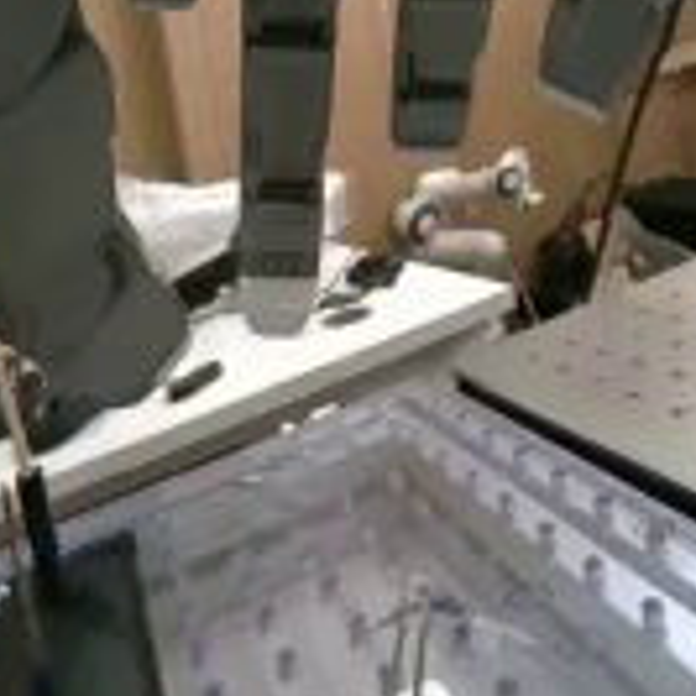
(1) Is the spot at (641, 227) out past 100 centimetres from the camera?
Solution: yes
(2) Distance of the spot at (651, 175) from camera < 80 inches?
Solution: no
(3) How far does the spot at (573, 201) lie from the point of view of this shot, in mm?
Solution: 3209 millimetres
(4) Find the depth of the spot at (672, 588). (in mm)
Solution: 227 millimetres
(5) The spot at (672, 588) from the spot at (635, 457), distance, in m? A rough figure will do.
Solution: 0.08 metres
